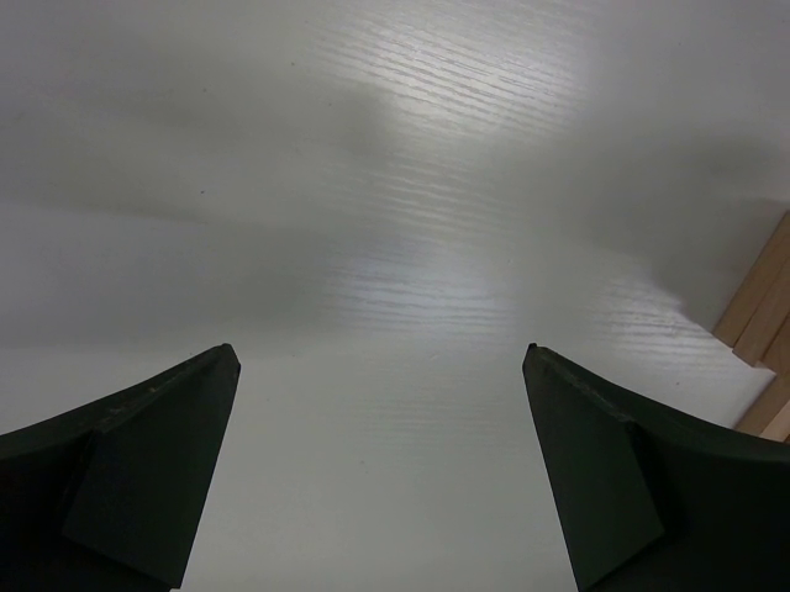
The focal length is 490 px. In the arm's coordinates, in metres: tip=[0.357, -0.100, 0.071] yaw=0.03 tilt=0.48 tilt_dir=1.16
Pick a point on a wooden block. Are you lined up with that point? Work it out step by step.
Wooden block: at (763, 271)
Going straight down, the gripper lands at: (349, 276)
Offset right in the picture ≈ 0.212 m
Offset up in the picture ≈ -0.014 m
Picture right, in the arm's axes = (cos(yaw), sin(yaw)) = (cos(0.03), sin(0.03)) = (1.000, 0.030)
Picture up, in the arm's axes = (-sin(yaw), cos(yaw)) = (-0.030, 1.000)
Move = offset right × picture right + offset up × picture up = 0.212 × (1.000, 0.030) + (-0.014) × (-0.030, 1.000) = (0.212, -0.008) m
Target = tip + move = (0.357, -0.100) + (0.212, -0.008) = (0.569, -0.108) m
Length of the move = √(0.212² + (-0.008)²) = 0.212 m
Lined up (within 0.02 m)? 0.212 ≥ 0.02, so no
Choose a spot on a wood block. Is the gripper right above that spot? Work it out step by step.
Wood block: at (760, 416)
Going straight down, the gripper lands at: (349, 276)
Offset right in the picture ≈ 0.258 m
Offset up in the picture ≈ -0.122 m
Picture right, in the arm's axes = (cos(yaw), sin(yaw)) = (cos(0.03), sin(0.03)) = (1.000, 0.030)
Picture up, in the arm's axes = (-sin(yaw), cos(yaw)) = (-0.030, 1.000)
Move = offset right × picture right + offset up × picture up = 0.258 × (1.000, 0.030) + (-0.122) × (-0.030, 1.000) = (0.262, -0.114) m
Target = tip + move = (0.357, -0.100) + (0.262, -0.114) = (0.619, -0.214) m
Length of the move = √(0.262² + (-0.114)²) = 0.286 m
Lined up (within 0.02 m)? 0.286 ≥ 0.02, so no
